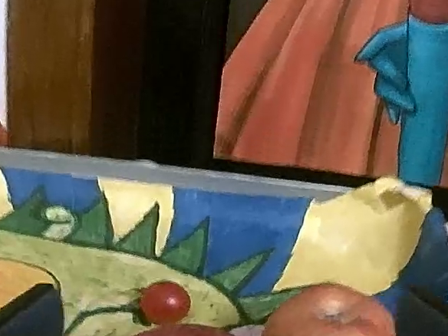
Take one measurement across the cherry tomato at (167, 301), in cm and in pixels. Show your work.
Physical size ≈ 2.7 cm
Opposite edges: (139, 304), (190, 300)
Size in the image = √((190 − 139)² + (304 − 300)²) = 51 px
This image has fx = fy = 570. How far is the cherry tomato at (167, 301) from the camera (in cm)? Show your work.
Depth = focal length × physical size ÷ size in the image = 570 × 2.7 ÷ 51 = 30.2 cm
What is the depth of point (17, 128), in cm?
48.7
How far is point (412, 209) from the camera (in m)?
0.38
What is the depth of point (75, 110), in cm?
48.2
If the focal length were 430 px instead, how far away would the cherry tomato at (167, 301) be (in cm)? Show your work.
Depth = focal length × physical size ÷ size in the image = 430 × 2.7 ÷ 51 = 22.8 cm
